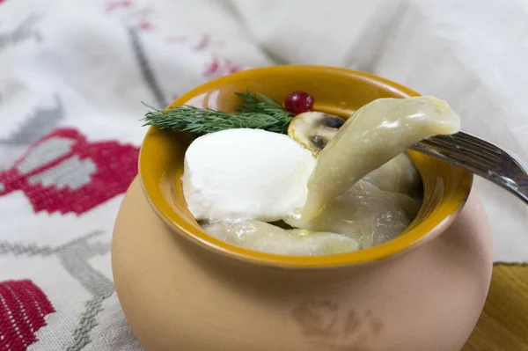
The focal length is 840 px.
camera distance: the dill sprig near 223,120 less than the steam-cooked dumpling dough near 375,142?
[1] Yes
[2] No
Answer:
2
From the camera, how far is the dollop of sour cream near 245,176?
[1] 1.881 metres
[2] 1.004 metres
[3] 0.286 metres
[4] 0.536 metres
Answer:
3
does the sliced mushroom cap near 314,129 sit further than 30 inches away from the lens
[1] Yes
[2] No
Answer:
2
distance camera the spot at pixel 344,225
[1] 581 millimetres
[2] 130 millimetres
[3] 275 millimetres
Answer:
3
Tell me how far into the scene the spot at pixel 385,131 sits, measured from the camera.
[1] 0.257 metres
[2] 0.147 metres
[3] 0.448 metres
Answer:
1
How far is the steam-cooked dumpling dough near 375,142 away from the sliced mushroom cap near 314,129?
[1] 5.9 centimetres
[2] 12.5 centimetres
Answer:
1
